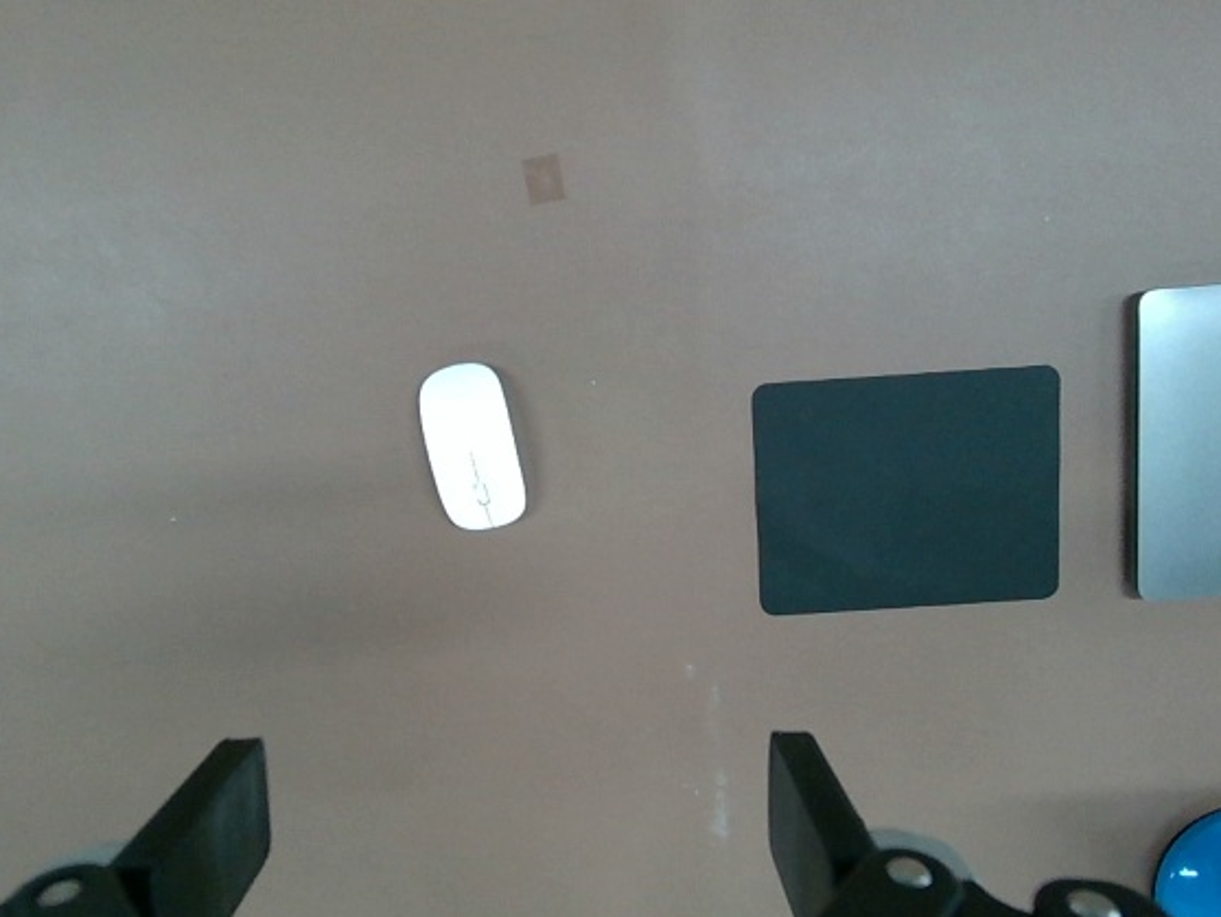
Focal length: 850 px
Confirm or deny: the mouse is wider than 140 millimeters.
no
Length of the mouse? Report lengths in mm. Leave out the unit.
112
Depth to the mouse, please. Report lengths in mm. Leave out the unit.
566
